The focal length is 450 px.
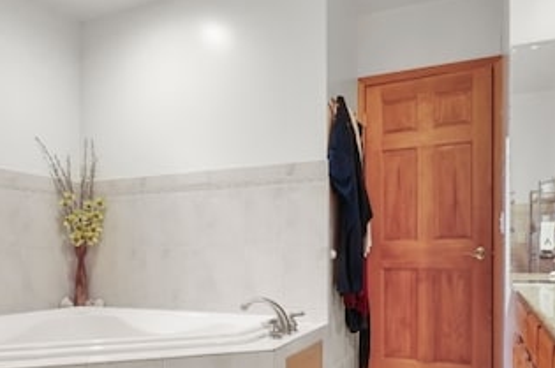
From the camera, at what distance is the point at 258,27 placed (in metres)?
2.72

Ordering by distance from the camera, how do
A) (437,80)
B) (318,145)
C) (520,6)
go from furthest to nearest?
(437,80) → (318,145) → (520,6)

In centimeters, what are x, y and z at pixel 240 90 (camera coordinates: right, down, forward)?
(-22, -54, 273)

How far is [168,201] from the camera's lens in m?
2.87

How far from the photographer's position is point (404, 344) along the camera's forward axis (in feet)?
9.48

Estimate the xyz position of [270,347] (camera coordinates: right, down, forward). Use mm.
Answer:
(-29, 667, 1760)

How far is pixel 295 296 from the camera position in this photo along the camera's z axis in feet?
8.09

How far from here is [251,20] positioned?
9.01ft

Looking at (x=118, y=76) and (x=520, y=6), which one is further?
(x=118, y=76)

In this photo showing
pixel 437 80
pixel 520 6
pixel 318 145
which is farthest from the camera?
pixel 437 80

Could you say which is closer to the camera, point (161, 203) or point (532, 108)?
point (532, 108)

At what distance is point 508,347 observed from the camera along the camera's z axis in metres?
2.14

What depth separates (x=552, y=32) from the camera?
82.0 inches

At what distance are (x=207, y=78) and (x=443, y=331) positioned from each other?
2173mm

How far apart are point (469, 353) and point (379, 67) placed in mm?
1941

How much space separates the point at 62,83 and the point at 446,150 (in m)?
2.57

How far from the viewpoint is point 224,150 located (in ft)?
9.00

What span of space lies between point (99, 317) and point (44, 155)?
111 cm

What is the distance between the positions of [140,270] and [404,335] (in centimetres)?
179

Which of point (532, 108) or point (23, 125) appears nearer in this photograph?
point (532, 108)

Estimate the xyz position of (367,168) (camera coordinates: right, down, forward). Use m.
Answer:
(0.61, -0.09, 3.11)

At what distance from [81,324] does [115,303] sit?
1.24ft

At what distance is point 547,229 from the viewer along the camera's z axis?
2.12 metres
